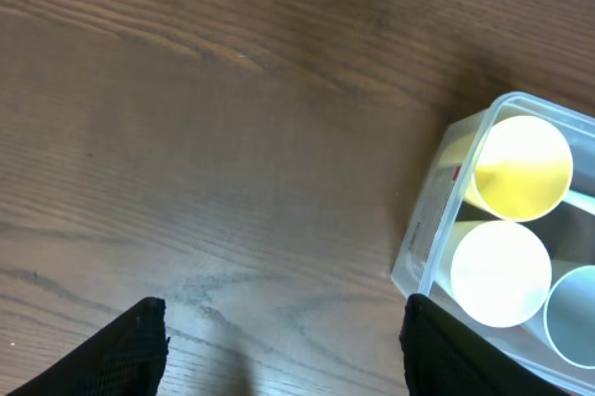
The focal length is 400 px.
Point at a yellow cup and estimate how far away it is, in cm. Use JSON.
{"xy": [521, 180], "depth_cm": 32.4}
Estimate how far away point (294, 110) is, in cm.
37.5
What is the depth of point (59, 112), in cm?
36.8
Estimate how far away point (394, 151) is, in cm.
37.9
